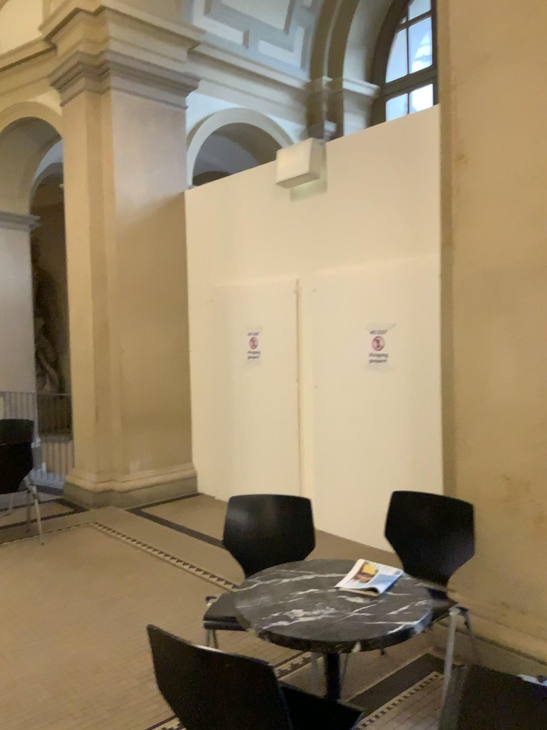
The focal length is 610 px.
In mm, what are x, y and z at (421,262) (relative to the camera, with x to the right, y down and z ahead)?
(1013, -692, 4203)

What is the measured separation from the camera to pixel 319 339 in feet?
16.1

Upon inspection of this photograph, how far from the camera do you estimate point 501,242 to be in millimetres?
2766

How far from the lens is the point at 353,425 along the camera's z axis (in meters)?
4.69

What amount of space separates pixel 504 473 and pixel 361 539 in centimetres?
204

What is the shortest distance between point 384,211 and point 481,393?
2.01 m

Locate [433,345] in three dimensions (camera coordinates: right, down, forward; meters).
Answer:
(1.08, -0.12, 4.18)

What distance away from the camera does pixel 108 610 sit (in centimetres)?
353

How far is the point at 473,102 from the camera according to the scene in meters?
2.84

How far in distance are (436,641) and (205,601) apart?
1.26 m

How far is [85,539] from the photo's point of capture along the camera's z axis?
4.75 meters

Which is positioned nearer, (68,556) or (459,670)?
(459,670)

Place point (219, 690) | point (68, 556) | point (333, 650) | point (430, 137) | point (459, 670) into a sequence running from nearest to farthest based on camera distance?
1. point (219, 690)
2. point (333, 650)
3. point (459, 670)
4. point (430, 137)
5. point (68, 556)

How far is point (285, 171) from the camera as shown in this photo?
4.98 meters

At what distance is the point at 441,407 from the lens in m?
3.07

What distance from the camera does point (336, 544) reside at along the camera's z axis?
4566 mm

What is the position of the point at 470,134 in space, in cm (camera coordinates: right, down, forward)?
(91, -107, 285)

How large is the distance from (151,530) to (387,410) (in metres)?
2.14

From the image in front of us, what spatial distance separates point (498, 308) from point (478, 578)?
4.24 ft

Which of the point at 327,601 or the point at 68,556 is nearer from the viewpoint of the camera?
the point at 327,601

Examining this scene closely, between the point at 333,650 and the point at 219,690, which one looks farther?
the point at 333,650

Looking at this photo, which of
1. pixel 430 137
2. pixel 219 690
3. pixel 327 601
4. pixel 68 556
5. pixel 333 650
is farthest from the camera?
pixel 68 556

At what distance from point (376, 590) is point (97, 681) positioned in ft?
5.11
